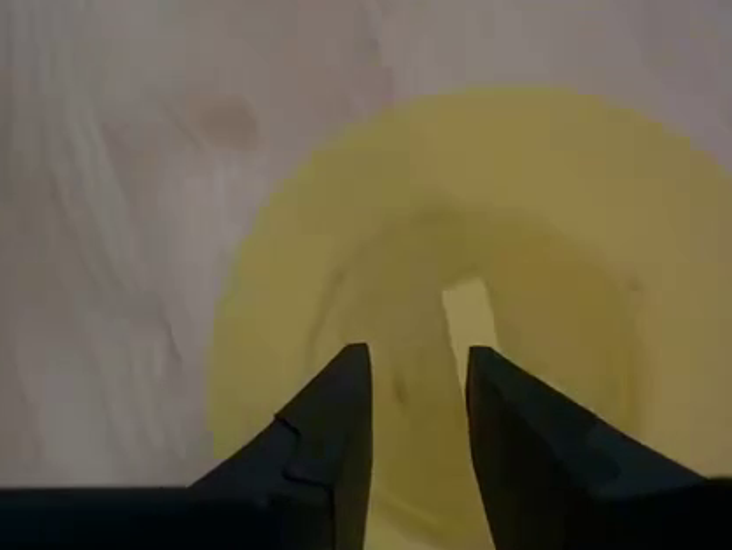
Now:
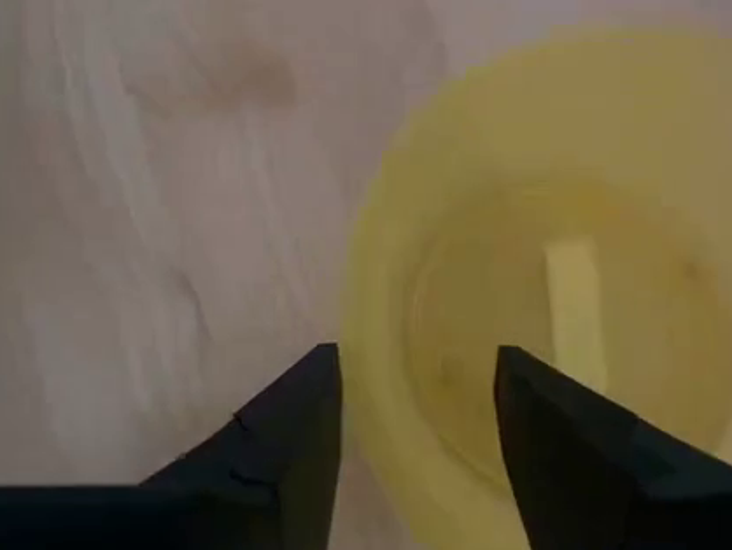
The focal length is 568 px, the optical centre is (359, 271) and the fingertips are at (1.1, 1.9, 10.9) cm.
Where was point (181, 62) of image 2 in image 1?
[154, 109]
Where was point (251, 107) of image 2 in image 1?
[217, 150]
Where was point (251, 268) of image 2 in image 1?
[216, 300]
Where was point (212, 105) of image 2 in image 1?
[182, 149]
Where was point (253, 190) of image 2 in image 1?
[217, 226]
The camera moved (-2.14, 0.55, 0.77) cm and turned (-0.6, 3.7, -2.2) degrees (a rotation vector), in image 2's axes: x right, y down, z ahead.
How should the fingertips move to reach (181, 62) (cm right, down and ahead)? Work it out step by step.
In image 1: (154, 109)
Lens distortion: small
With the camera's turn undone = (154, 109) rotated by (0.6, -3.7, 2.2) degrees = (118, 90)
Disparity in x = 118 - 181 = -63 px
Pixels from centre = 118 - 359 = -241 px
Depth = (focal length * move right - pixels from centre * move ahead) / disparity = (568 * (-2.14) - (-241) * 0.77) / (-63) = (-1215.52 - (-185.57)) / (-63) = -1029.95 / (-63) = 16.3 cm
Right of the camera = (x - centre x) * depth / focal length = (181 - 359) * 16.3 / 568 = -5.1 cm
Down from the camera = (y - centre y) * depth / focal length = (62 - 271) * 16.3 / 568 = -6.0 cm
From the fingertips = (right, down, depth) - fingertips = (-5.1, -6.0, 16.3) - (1.1, 1.9, 10.9) = (-6.2, -7.9, 5.4) cm
Would the fingertips close on that exact spot? no
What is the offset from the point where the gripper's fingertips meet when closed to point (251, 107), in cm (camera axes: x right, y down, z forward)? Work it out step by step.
In image 1: (217, 150)
Lens distortion: small
With the camera's turn undone = (217, 150) rotated by (0.6, -3.7, 2.2) degrees = (182, 135)
Disparity in x = 182 - 251 = -69 px
Pixels from centre = 182 - 359 = -177 px
Depth = (focal length * move right - pixels from centre * move ahead) / disparity = (568 * (-2.14) - (-177) * 0.77) / (-69) = (-1215.52 - (-136.29)) / (-69) = -1079.23 / (-69) = 15.6 cm
Right of the camera = (x - centre x) * depth / focal length = (251 - 359) * 15.6 / 568 = -3.0 cm
Down from the camera = (y - centre y) * depth / focal length = (107 - 271) * 15.6 / 568 = -4.5 cm
From the fingertips = (right, down, depth) - fingertips = (-3.0, -4.5, 15.6) - (1.1, 1.9, 10.9) = (-4.1, -6.4, 4.7) cm
Would the fingertips close on that exact spot? no
